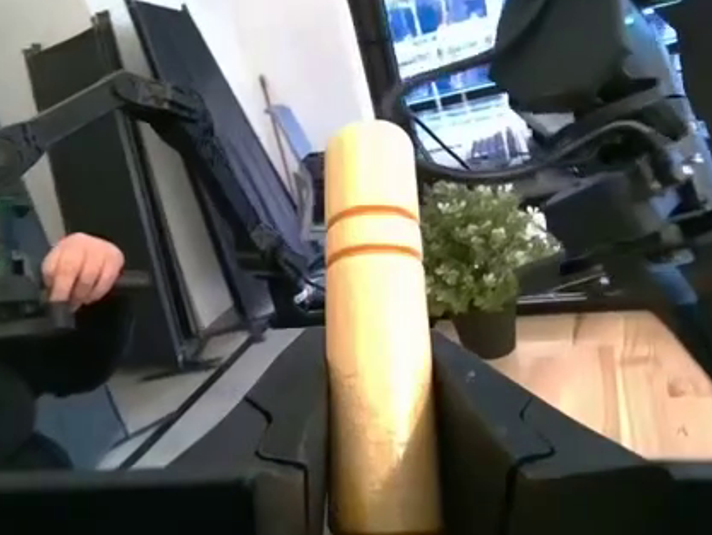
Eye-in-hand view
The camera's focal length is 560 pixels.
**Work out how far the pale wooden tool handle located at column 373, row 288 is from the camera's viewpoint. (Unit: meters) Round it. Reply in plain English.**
The z-distance from the camera to the pale wooden tool handle located at column 373, row 288 is 0.1 meters.

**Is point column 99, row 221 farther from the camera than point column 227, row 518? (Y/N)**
Y

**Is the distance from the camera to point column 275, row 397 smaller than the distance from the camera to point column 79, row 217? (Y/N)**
Y

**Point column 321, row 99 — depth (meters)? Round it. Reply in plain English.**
From the lens, point column 321, row 99 is about 3.7 meters away.

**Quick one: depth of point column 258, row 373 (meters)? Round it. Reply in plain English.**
Measured from the camera, point column 258, row 373 is 2.6 meters away.

